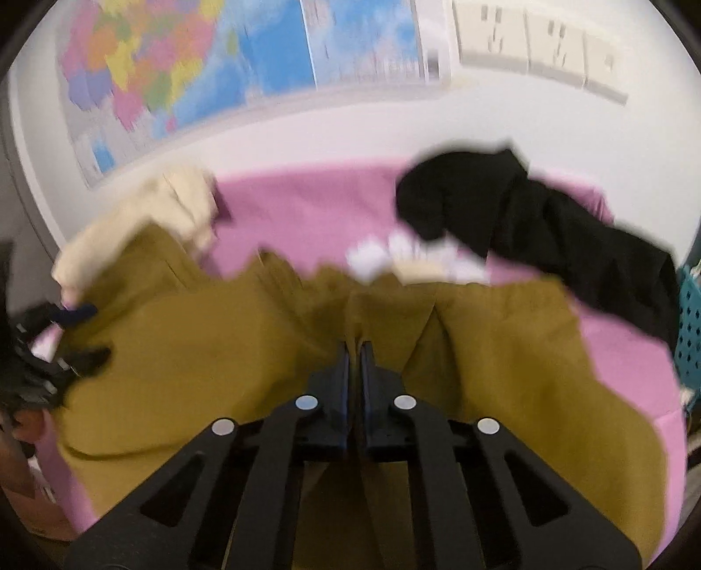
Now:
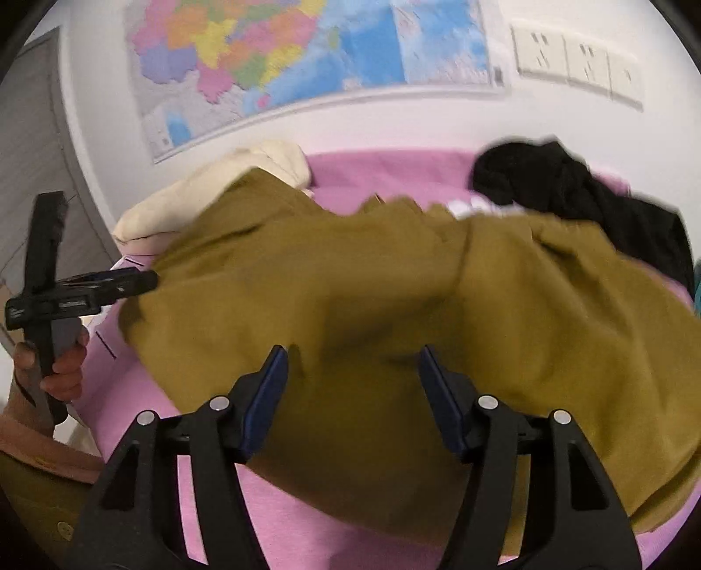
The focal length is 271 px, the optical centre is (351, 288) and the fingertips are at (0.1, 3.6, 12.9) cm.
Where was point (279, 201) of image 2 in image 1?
[164, 266]
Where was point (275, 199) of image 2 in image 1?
[161, 263]
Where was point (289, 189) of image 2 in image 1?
[175, 249]
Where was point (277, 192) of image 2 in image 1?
[165, 253]
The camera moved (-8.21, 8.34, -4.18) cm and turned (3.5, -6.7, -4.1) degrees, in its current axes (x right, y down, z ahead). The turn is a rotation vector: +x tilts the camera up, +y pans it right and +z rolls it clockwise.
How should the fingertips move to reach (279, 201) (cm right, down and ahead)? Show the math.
In image 1: (164, 266)
Lens distortion: significant, but it mostly cancels in the depth
Corrected for the turn = (164, 266) rotated by (-3.5, 6.7, 4.1) degrees = (209, 272)
Disparity in y = 272 − 201 = 71 px
Pixels from centre = 272 − 288 = -16 px
Depth = (focal length × move down − pixels from centre × move ahead) ÷ disparity = (271 × 8.34 − (-16) × (-4.18)) ÷ 71 = (2260.14 − 66.88) ÷ 71 = 2193.26 ÷ 71 = 30.9 cm
Right of the camera ≈ -8.7 cm
Down from the camera ≈ -10.5 cm
From the fingertips = (right, down, depth) − fingertips = (-8.7, -10.5, 30.9) − (0.1, 3.6, 12.9) = (-8.8, -14.1, 18.0) cm
Between the fingers? no
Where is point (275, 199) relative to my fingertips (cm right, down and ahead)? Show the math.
In image 1: (161, 263)
Lens distortion: significant, but it mostly cancels in the depth
Corrected for the turn = (161, 263) rotated by (-3.5, 6.7, 4.1) degrees = (207, 269)
Disparity in y = 269 − 199 = 70 px
Pixels from centre = 269 − 288 = -19 px
Depth = (focal length × move down − pixels from centre × move ahead) ÷ disparity = (271 × 8.34 − (-19) × (-4.18)) ÷ 70 = (2260.14 − 79.42) ÷ 70 = 2180.72 ÷ 70 = 31.2 cm
Right of the camera ≈ -9.3 cm
Down from the camera ≈ -10.9 cm
From the fingertips = (right, down, depth) − fingertips = (-9.3, -10.9, 31.2) − (0.1, 3.6, 12.9) = (-9.4, -14.5, 18.3) cm
Between the fingers? no
